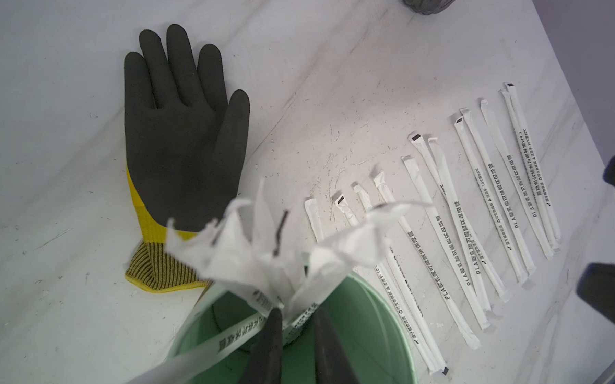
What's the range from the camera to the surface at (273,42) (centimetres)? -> 27.3
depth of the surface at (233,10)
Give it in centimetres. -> 26.5
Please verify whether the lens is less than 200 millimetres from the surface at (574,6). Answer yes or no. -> no
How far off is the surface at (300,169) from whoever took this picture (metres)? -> 0.263
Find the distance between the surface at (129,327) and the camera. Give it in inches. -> 8.1
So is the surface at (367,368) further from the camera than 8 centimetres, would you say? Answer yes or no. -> yes
